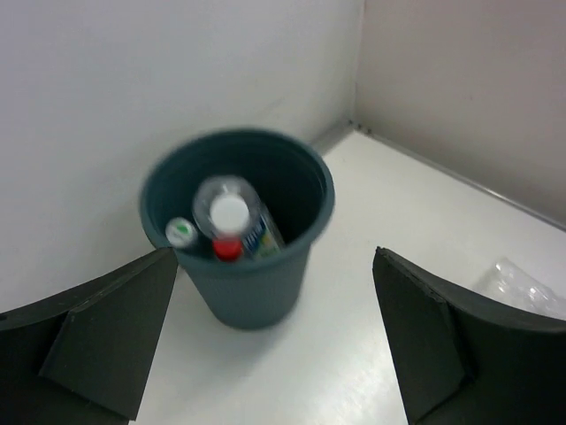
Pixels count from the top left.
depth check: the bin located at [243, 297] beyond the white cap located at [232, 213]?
Yes
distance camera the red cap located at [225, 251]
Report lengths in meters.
0.377 m
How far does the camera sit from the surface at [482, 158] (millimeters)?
786 mm
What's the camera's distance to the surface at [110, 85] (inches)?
17.2 in
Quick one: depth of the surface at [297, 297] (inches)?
21.8 in
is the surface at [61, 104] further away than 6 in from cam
Yes
